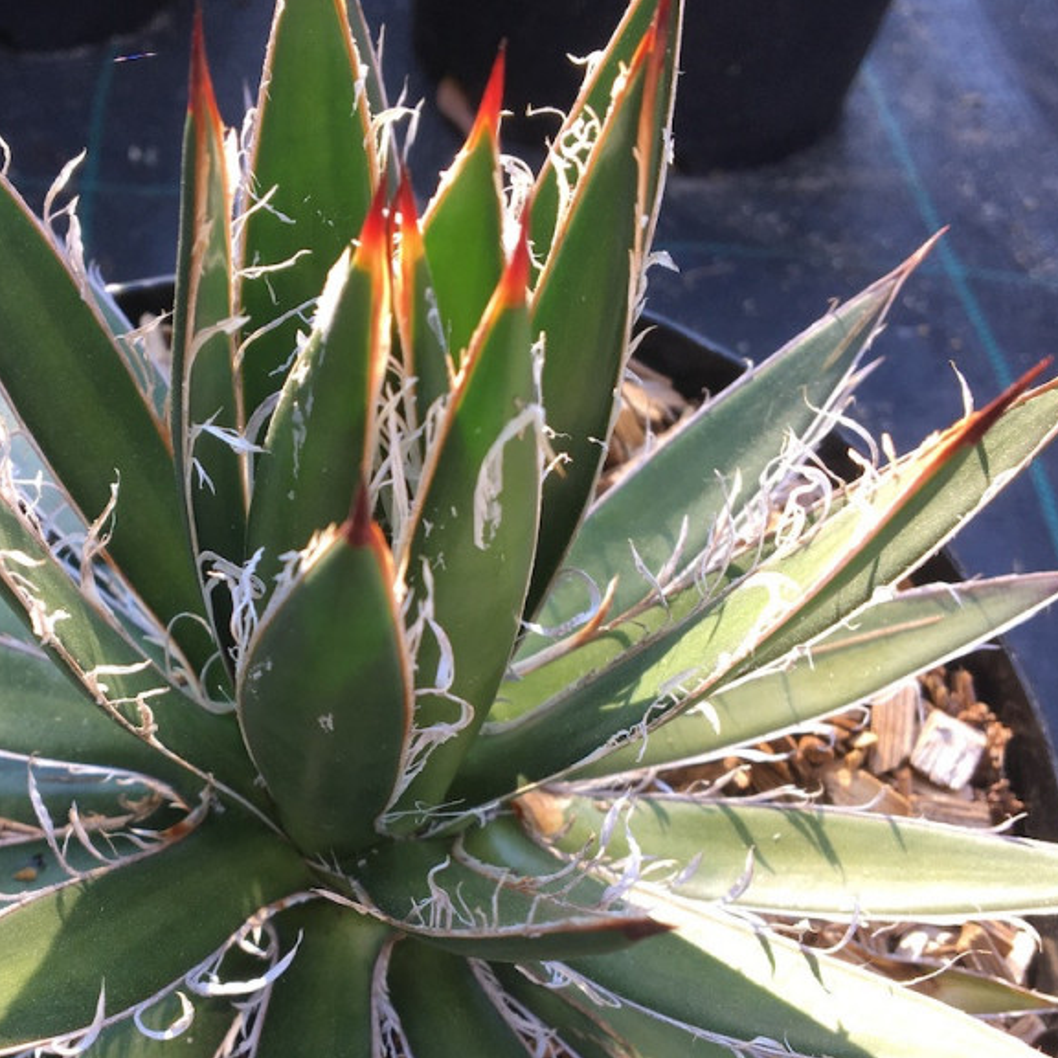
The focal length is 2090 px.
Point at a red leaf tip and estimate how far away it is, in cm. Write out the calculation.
Position in the image: (491, 100)
Edges: (474, 142), (504, 43)
Size in pixels = sqrt((504 - 474)**2 + (142 - 43)**2) = 103 px
True size ~ 1.5 cm
Depth = focal length * true size / size in pixels = 2090 * 1.5 / 103 = 30.4 cm
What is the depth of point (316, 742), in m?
0.320
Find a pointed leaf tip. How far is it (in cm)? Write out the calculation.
Position in the image: (201, 76)
Edges: (197, 4), (210, 122)
Size in pixels = sqrt((210 - 197)**2 + (122 - 4)**2) = 119 px
True size ~ 1.8 cm
Depth = focal length * true size / size in pixels = 2090 * 1.8 / 119 = 31.6 cm
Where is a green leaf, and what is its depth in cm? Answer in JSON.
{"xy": [45, 338], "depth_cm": 35.2}
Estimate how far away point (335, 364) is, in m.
0.305
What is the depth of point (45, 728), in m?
0.376
